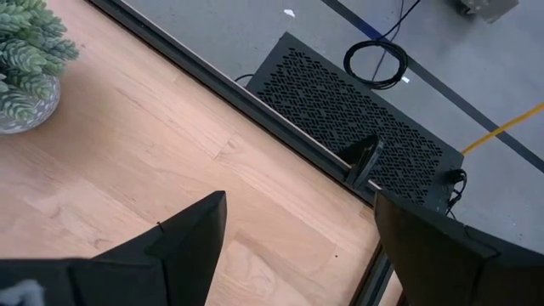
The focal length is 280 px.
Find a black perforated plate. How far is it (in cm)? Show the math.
Pixel: (318, 97)
Edges: (265, 60), (450, 191)
Apparent size = sqrt((450 - 265)**2 + (191 - 60)**2) = 227 px
Physical size ~ 58.9 cm
Depth = focal length * physical size / apparent size = 280 * 58.9 / 227 = 72.7 cm
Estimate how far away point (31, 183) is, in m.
0.282
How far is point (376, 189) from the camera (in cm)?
35.5
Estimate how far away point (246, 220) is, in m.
0.323
